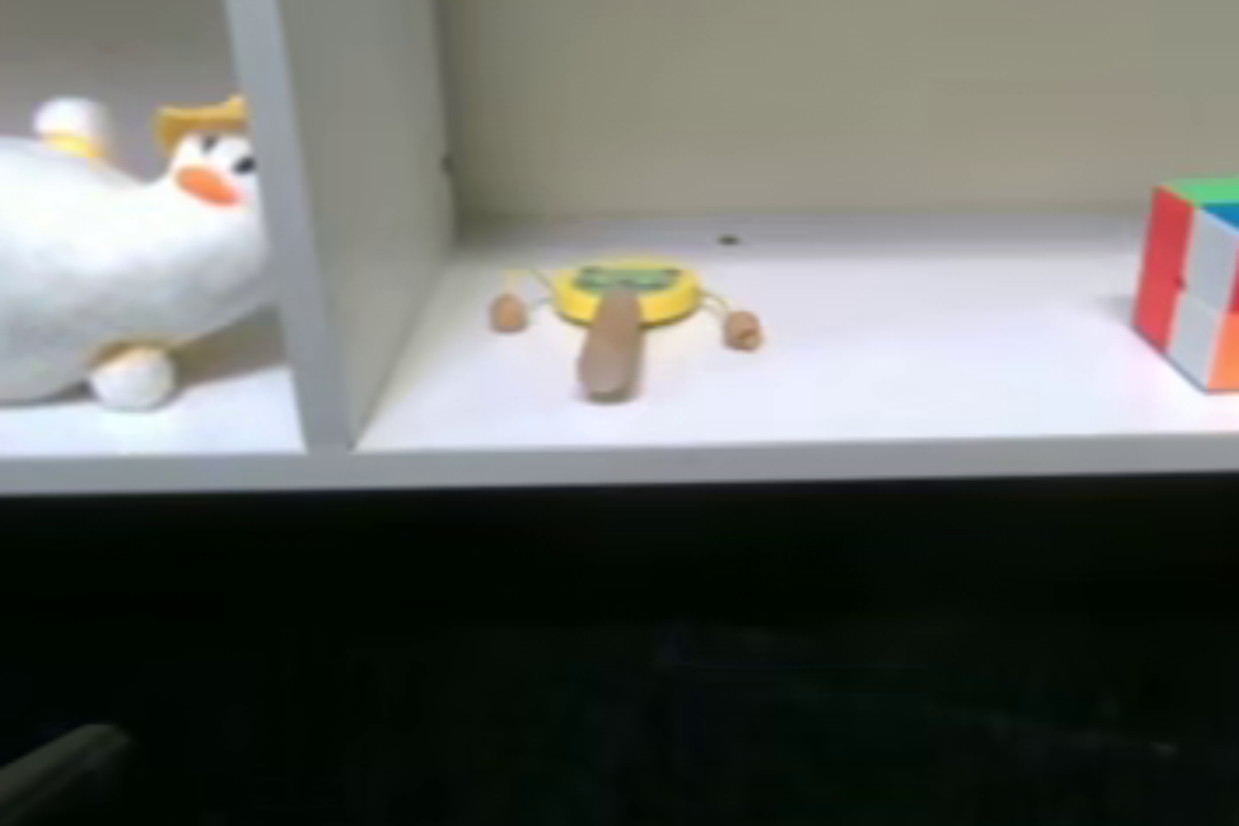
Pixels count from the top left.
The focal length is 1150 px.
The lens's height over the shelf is 0.161 m.
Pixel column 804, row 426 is 0.000 m above the shelf.
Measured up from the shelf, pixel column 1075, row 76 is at 0.054 m.
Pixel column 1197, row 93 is 0.046 m above the shelf.
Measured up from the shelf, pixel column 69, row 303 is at 0.035 m.
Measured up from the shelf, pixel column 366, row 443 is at 0.000 m.
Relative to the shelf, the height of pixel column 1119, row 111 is 0.040 m.
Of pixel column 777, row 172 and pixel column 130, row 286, pixel column 777, row 172 is lower.
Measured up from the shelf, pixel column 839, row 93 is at 0.048 m.
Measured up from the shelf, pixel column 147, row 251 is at 0.046 m.
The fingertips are 0.087 m off the shelf.
